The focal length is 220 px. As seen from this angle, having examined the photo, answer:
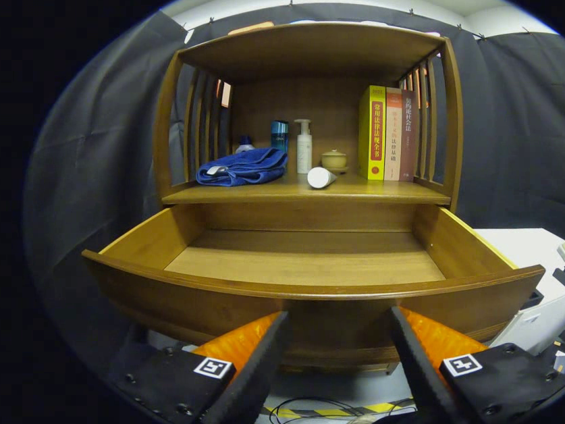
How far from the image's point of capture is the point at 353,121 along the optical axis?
0.62 metres

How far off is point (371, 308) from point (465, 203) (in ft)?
3.83

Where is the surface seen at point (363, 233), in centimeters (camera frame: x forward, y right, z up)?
(45.7, 17.5, -5.3)

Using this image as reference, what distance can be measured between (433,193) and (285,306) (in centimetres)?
35.9

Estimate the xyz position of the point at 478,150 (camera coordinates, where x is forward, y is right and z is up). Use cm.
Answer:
(75.3, 95.9, 39.6)

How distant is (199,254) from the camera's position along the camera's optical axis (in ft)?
1.42

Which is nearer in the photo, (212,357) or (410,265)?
(212,357)

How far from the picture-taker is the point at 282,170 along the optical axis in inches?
22.94

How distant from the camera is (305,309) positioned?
0.13 meters

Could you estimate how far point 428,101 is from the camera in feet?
1.23

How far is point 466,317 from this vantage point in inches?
4.20

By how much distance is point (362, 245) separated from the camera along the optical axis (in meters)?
0.41

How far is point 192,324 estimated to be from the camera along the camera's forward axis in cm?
16.5

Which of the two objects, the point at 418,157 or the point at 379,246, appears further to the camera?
the point at 418,157

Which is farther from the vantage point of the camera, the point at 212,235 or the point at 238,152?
the point at 238,152

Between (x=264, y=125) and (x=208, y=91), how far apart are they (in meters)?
0.24

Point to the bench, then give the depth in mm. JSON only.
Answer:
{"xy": [376, 191], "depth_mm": 357}

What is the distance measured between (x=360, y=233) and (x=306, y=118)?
45.4 centimetres
